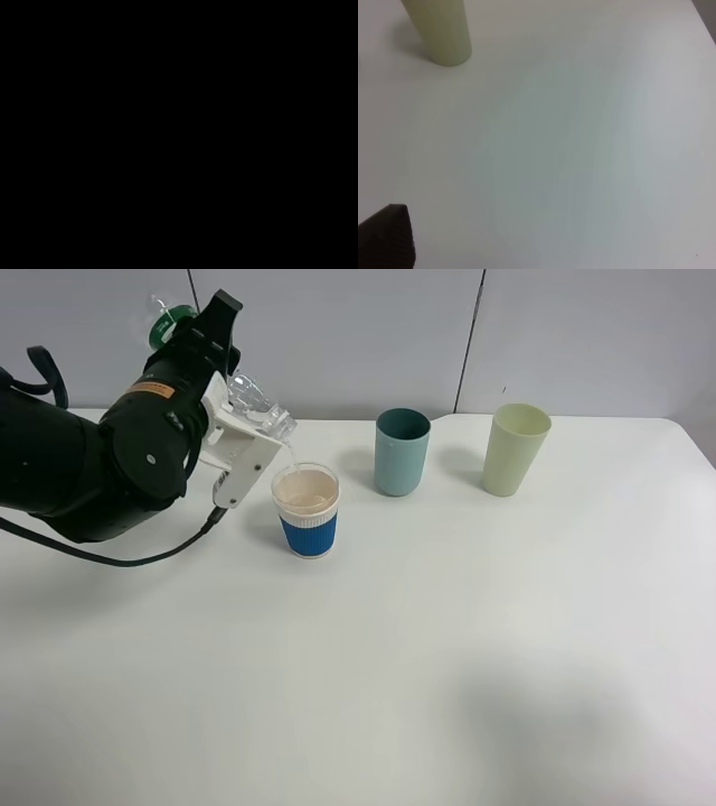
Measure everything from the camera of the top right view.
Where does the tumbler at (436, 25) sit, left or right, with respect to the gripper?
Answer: left
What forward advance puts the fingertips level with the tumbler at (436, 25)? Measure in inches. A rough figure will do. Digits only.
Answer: 14
